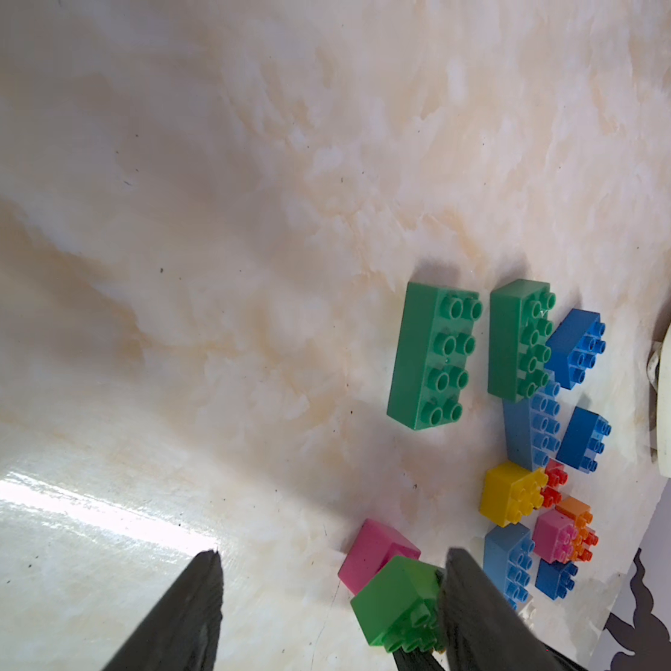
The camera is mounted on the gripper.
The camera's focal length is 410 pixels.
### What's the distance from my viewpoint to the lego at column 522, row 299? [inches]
approximately 8.7 inches

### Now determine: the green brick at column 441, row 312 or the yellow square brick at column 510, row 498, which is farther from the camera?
the yellow square brick

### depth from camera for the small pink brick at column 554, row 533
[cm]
approximately 34.8 centimetres

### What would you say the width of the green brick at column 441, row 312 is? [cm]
approximately 3.5 centimetres

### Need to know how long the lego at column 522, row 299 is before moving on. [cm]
approximately 6.7 centimetres

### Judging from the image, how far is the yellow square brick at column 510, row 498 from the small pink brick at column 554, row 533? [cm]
approximately 12.1 centimetres

